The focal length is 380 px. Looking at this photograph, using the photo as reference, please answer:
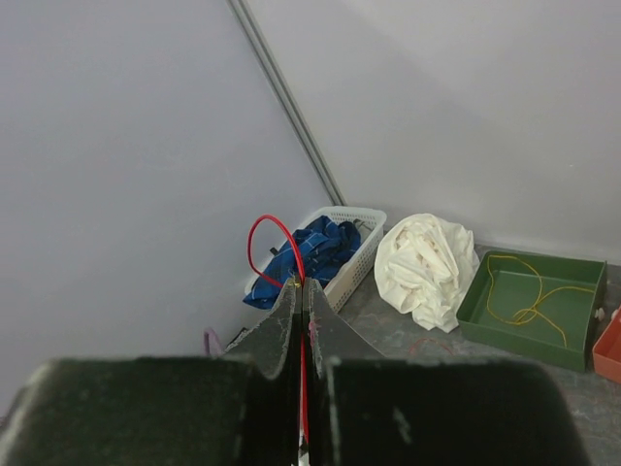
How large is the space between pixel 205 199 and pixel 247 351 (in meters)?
0.84

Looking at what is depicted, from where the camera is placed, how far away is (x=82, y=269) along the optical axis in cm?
73.4

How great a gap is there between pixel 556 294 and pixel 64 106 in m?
0.96

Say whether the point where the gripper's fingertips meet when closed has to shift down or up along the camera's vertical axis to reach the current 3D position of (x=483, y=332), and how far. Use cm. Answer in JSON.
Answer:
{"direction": "down", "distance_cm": 15.1}

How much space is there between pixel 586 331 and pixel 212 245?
74.6cm

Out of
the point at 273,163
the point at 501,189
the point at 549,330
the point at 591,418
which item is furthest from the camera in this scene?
the point at 273,163

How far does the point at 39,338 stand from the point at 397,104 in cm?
83.4

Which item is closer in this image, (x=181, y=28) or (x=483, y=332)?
(x=483, y=332)

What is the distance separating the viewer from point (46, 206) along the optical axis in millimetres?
681

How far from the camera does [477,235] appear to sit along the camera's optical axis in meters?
0.90

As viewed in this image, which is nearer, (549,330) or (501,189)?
(549,330)

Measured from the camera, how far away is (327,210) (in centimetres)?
109.7

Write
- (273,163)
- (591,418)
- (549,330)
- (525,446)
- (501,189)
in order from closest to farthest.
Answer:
(525,446)
(591,418)
(549,330)
(501,189)
(273,163)

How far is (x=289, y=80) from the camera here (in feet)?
3.08

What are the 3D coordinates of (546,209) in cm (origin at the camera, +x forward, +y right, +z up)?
(72.7, 46.0, 4.8)

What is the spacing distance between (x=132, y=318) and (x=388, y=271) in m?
0.57

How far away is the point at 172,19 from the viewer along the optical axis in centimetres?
78.0

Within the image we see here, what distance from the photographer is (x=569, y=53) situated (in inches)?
21.04

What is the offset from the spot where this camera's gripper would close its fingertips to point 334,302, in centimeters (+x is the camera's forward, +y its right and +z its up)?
(72.1, 6.1, -13.6)

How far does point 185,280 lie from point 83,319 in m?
0.22

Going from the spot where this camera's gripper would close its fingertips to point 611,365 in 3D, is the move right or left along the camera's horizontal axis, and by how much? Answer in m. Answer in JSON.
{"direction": "right", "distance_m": 0.426}

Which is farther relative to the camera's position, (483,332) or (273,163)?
(273,163)

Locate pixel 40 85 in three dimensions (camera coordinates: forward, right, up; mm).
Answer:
(651, -466, 257)

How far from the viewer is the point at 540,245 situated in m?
0.79

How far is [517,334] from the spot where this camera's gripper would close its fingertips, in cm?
58.4

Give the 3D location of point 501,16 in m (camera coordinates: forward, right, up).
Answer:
(0.557, 0.286, 0.322)

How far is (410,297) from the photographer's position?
78.7 cm
